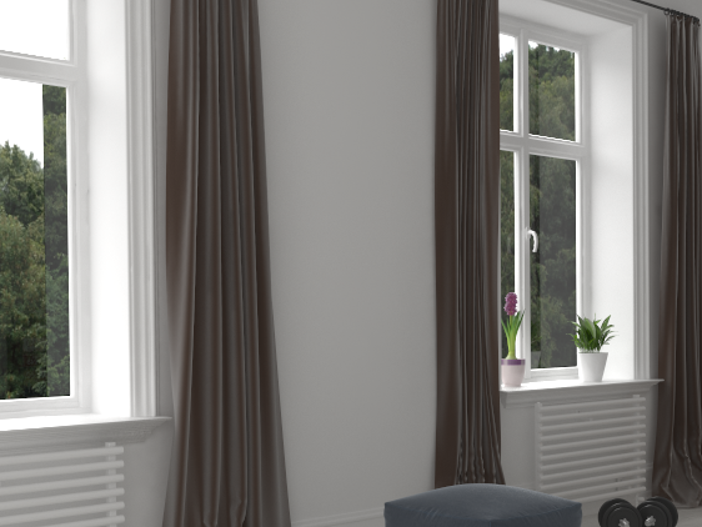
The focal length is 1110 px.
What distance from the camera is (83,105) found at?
422cm

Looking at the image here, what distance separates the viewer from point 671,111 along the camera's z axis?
6.18 m

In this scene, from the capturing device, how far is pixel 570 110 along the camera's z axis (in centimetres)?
630

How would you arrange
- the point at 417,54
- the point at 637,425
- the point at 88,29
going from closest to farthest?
the point at 88,29 → the point at 417,54 → the point at 637,425

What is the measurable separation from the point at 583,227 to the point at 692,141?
2.48 feet

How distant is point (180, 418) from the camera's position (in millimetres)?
3884

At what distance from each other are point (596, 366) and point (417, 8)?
216 centimetres

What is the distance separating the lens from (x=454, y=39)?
5.01 meters

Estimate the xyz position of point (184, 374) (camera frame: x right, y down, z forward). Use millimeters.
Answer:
(-590, 392, 3899)

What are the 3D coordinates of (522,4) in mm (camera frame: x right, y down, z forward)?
(868, -1306, 5715)

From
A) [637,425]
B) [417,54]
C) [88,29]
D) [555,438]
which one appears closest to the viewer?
[88,29]

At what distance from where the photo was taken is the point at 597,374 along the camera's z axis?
5912 mm

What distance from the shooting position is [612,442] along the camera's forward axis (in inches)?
231

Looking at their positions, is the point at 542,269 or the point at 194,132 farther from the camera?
the point at 542,269

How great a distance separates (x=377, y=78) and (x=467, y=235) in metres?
0.83

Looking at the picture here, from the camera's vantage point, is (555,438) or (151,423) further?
(555,438)

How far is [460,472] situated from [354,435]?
0.61 meters

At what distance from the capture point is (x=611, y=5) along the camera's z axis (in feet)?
19.7

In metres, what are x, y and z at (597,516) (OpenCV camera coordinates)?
(1.27, 1.30, 5.62)

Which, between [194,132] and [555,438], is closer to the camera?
[194,132]

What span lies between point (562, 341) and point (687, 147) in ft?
4.21

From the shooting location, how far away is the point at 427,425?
16.2 feet

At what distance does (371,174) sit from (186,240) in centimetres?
109
